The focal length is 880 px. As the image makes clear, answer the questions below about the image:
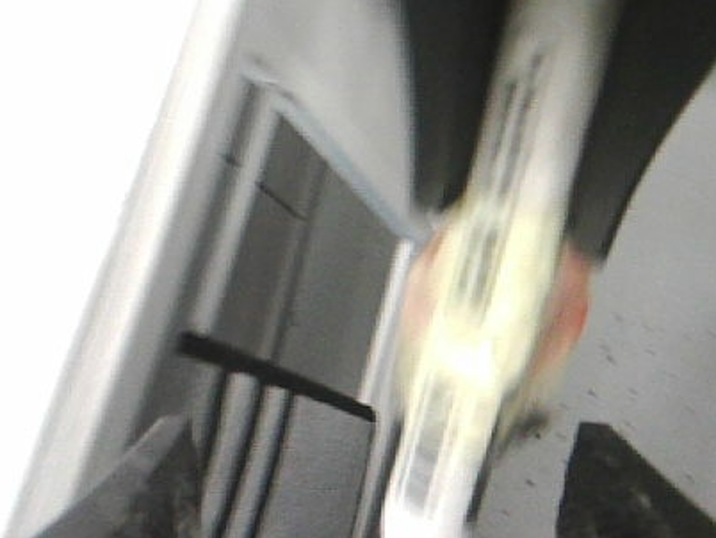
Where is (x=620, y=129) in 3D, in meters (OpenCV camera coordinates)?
(0.030, -0.016, 0.101)

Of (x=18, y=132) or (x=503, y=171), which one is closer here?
(x=503, y=171)

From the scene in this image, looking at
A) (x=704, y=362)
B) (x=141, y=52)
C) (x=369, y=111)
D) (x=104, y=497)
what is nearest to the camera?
(x=104, y=497)

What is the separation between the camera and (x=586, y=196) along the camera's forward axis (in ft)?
0.35

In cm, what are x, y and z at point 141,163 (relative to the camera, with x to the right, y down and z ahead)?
(-7.9, -3.9, 32.2)

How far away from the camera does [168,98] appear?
0.33 metres

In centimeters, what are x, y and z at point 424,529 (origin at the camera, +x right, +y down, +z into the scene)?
(1.0, 3.9, 13.4)

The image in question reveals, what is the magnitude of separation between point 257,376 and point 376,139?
0.19 meters

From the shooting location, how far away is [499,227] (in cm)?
11.3

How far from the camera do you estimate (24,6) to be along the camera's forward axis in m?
0.30

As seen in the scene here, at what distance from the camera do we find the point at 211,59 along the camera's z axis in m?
0.33

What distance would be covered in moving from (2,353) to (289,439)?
0.25 meters

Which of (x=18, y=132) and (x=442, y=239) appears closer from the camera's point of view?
(x=442, y=239)

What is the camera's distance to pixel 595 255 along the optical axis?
114mm

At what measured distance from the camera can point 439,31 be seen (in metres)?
0.10

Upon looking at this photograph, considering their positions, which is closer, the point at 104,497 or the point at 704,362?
the point at 104,497

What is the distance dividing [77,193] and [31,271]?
31 mm

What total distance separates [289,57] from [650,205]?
0.77 metres

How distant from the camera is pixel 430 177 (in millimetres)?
113

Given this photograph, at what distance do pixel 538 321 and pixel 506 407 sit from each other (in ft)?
0.05

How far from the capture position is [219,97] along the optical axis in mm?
346

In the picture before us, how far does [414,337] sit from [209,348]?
32.1cm

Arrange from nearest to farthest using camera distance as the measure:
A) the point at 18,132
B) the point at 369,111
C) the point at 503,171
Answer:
the point at 503,171, the point at 18,132, the point at 369,111
